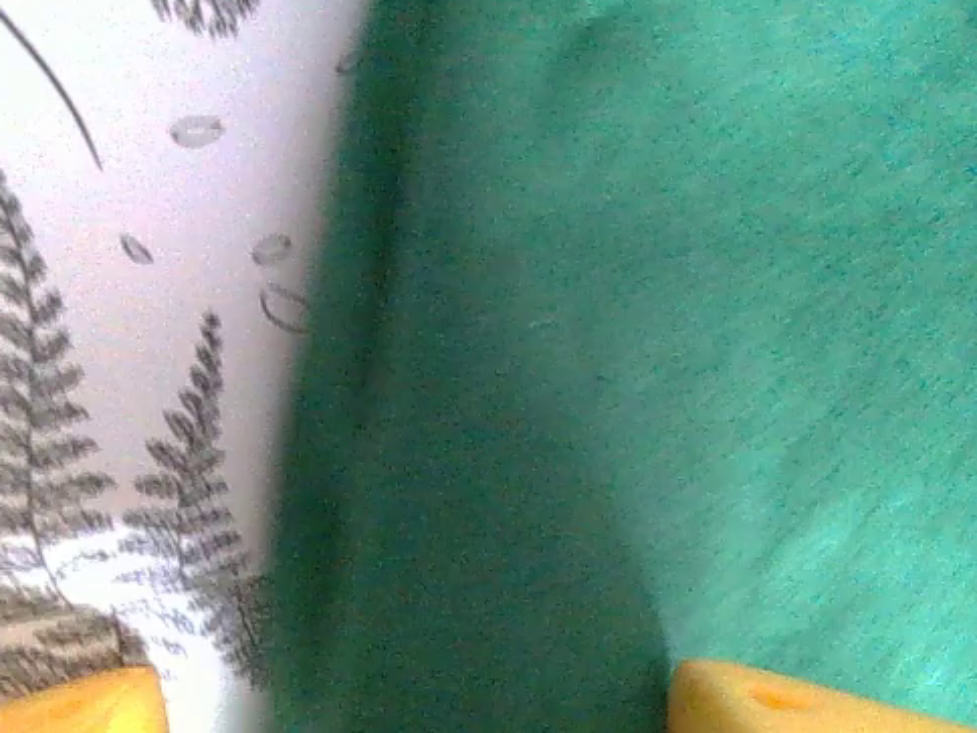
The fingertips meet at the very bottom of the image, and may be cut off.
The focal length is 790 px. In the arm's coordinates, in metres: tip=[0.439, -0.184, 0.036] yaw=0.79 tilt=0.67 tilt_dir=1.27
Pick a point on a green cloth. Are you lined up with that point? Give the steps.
Green cloth: at (671, 364)
Going straight down, the gripper lands at: (378, 670)
Gap right in the picture: about 0.043 m
Gap up in the picture: about 0.037 m
Picture right, in the arm's axes = (cos(yaw), sin(yaw)) = (cos(0.79), sin(0.79)) = (0.704, 0.710)
Picture up, in the arm's axes = (-sin(yaw), cos(yaw)) = (-0.710, 0.704)
Move = gap right * picture right + gap up * picture up = 0.043 * (0.704, 0.710) + 0.037 * (-0.710, 0.704) = (0.004, 0.057) m
New position = tip + move = (0.439, -0.184) + (0.004, 0.057) = (0.443, -0.127) m
Length of the move = sqrt(0.004^2 + 0.057^2) = 0.057 m
Lined up (within 0.02 m)? 0.057 >= 0.02, so no
